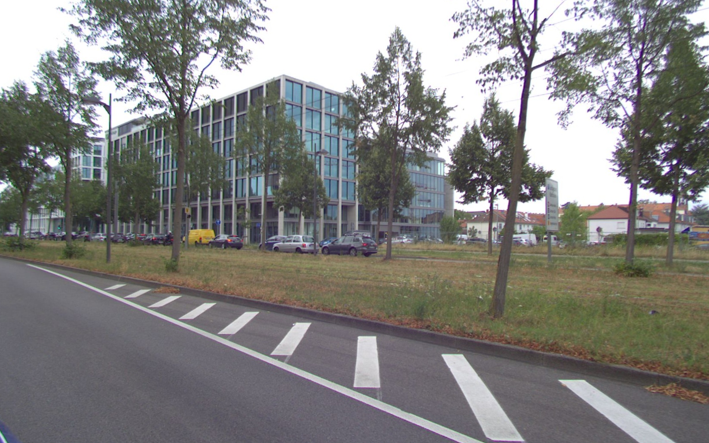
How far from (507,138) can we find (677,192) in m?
9.83

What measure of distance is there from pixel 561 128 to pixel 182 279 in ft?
48.4

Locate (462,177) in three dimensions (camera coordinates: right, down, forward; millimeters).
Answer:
(7494, -2958, 30018)

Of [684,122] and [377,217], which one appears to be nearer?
[684,122]

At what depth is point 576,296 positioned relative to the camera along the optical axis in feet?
29.2

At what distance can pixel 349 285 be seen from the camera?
10.2 m

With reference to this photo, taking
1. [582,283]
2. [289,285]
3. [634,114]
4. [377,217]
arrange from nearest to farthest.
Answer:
1. [289,285]
2. [582,283]
3. [634,114]
4. [377,217]

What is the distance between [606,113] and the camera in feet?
56.4

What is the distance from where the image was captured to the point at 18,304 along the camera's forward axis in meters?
8.30

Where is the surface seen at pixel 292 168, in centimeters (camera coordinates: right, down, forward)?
(-398, -332, 2734)

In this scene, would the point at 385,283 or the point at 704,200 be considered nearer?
the point at 385,283

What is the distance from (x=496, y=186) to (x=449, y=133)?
34.7ft

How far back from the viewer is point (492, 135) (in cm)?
2958

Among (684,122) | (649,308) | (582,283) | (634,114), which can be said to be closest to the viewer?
(649,308)

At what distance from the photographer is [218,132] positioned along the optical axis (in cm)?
7219

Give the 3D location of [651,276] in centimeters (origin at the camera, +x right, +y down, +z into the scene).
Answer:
(967, 176, 1440)

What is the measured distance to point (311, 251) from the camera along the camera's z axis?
28171mm

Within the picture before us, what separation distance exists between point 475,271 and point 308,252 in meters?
14.3

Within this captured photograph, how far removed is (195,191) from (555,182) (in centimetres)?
2504

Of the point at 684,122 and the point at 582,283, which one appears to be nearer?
the point at 582,283

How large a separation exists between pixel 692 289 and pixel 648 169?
17.4m

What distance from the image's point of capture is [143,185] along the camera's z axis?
133ft

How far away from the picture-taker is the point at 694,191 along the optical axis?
2262 cm
